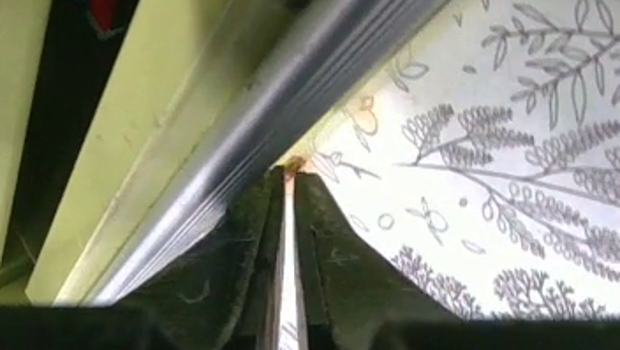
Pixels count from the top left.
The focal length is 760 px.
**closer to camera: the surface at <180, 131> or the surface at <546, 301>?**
surface at <180, 131>

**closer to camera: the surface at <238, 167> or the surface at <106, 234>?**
surface at <238, 167>

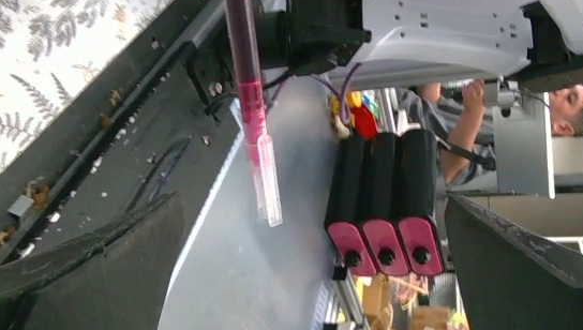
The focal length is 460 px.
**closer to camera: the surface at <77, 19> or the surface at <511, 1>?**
surface at <77, 19>

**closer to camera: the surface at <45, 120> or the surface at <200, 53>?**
surface at <45, 120>

